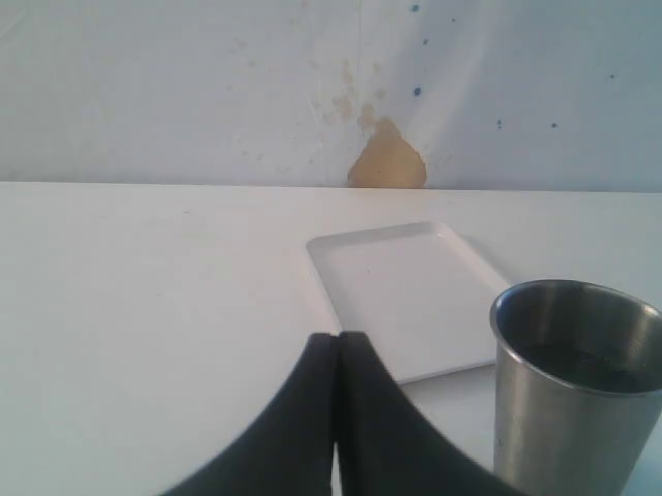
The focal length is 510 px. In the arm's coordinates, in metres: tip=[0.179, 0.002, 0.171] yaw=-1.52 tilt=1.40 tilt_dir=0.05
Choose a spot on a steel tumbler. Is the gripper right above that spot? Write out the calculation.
Steel tumbler: pixel (574, 388)
Where the gripper would land: below the image
Gap right in the image ≈ 0.100 m
Gap up in the image ≈ 0.065 m
Image right, in the arm's axes = (cos(yaw), sin(yaw)) = (cos(-1.52), sin(-1.52)) = (0.051, -0.999)
Image up, in the arm's axes = (-sin(yaw), cos(yaw)) = (0.999, 0.051)
Move = gap right × image right + gap up × image up = 0.100 × (0.051, -0.999) + 0.065 × (0.999, 0.051) = (0.070, -0.097) m
Target = tip + move = (0.179, 0.002) + (0.070, -0.097) = (0.249, -0.095) m
Distance to move = √(0.070² + (-0.097)²) = 0.120 m
Lined up (within 0.02 m)? 0.120 ≥ 0.02, so no
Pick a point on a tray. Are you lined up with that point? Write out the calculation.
Tray: pixel (409, 295)
Where the gripper would land: below the image
Gap right in the image ≈ 0.077 m
Gap up in the image ≈ 0.319 m
Image right, in the arm's axes = (cos(yaw), sin(yaw)) = (cos(-1.52), sin(-1.52)) = (0.051, -0.999)
Image up, in the arm's axes = (-sin(yaw), cos(yaw)) = (0.999, 0.051)
Move = gap right × image right + gap up × image up = 0.077 × (0.051, -0.999) + 0.319 × (0.999, 0.051) = (0.323, -0.061) m
Target = tip + move = (0.179, 0.002) + (0.323, -0.061) = (0.502, -0.059) m
Distance to move = √(0.323² + (-0.061)²) = 0.329 m
Lined up (within 0.02 m)? 0.329 ≥ 0.02, so no
